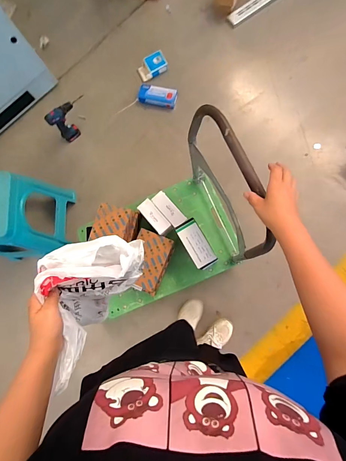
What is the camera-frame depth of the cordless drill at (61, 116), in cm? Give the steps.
Opposite edges: (68, 101), (69, 142)
Real size across the line of sight ≈ 22.3 cm
Size in pixels = √((69 - 68)² + (142 - 101)²) = 41 px
Focal length ≈ 270 px
Depth = focal length × real size / size in pixels = 270 × 22.3 / 41 = 146.9 cm
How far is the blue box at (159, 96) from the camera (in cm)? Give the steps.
Opposite edges: (138, 92), (176, 99)
Real size across the line of sight ≈ 22.1 cm
Size in pixels = √((176 - 138)² + (99 - 92)²) = 39 px
Depth = focal length × real size / size in pixels = 270 × 22.1 / 39 = 153.0 cm
